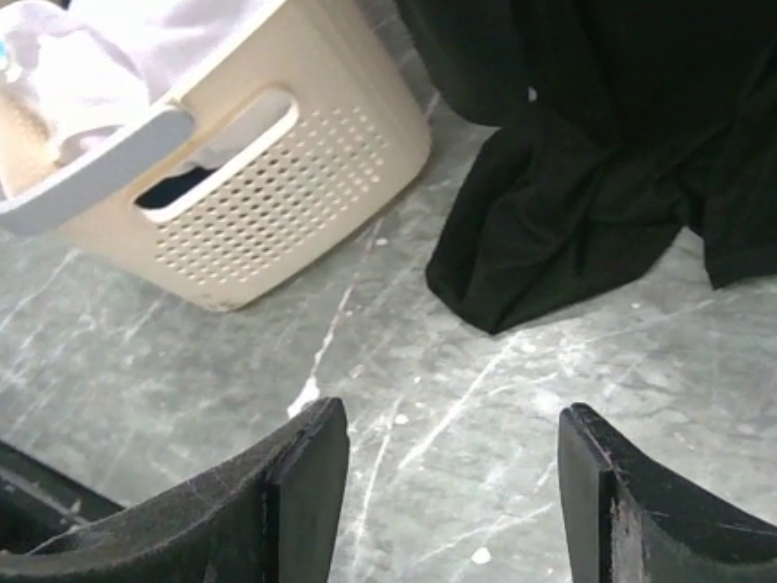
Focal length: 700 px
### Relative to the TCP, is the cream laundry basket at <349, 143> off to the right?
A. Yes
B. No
B

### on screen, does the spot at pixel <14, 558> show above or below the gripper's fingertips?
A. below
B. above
A

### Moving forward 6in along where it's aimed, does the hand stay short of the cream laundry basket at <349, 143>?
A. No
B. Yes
B

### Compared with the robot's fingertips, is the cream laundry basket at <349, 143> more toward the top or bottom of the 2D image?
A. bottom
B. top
B

